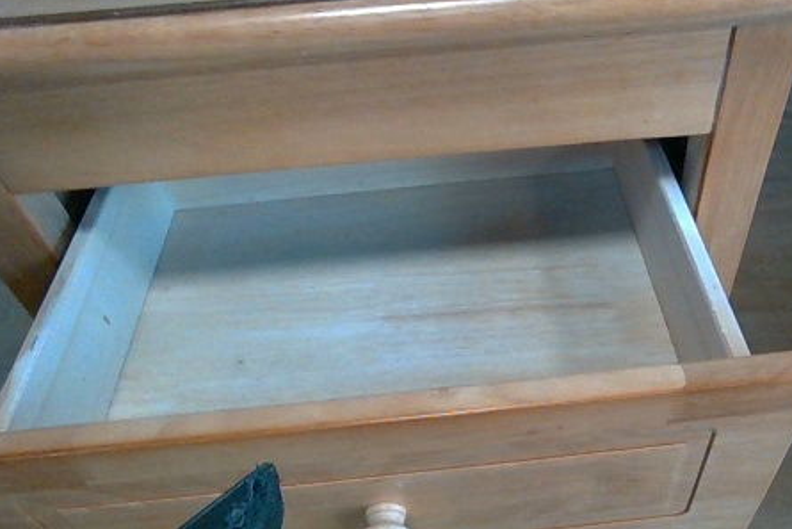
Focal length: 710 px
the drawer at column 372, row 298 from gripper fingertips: 39 cm
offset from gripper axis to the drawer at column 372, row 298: 9 cm to the left / 15 cm down
